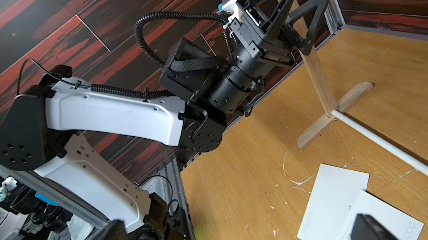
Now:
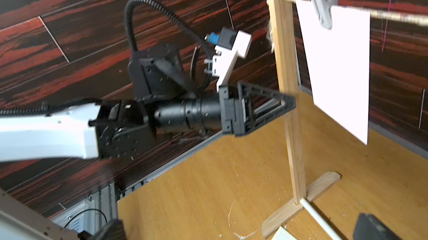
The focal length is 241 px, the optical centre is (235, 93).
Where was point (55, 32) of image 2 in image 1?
[92, 26]
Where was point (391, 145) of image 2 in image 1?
out of view
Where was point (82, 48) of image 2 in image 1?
[118, 35]
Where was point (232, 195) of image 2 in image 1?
[284, 146]
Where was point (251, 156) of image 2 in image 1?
[299, 106]
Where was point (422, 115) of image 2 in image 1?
out of view
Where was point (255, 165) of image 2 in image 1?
[304, 114]
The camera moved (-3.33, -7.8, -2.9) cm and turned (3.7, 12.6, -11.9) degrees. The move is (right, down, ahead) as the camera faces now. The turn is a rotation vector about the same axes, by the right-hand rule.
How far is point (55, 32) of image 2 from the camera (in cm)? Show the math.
Same point in image 1: (92, 26)
Lens distortion: small
With the camera's turn undone = (92, 26) rotated by (-3.7, -12.6, 11.9) degrees = (32, -5)
Disparity in y = -5 - 32 = -37 px
Pixels from centre = -5 - 93 = -98 px
Depth = (focal length · move down - pixels from centre · move ahead) / disparity = (241 · (-7.8) - (-98) · (-2.9)) / (-37) = (-1879.8 - 284.2) / (-37) = -2164 / (-37) = 58.5 cm
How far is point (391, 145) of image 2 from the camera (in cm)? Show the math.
Same point in image 1: out of view, so can't triangulate
Depth by eye ≈ 62.3 cm
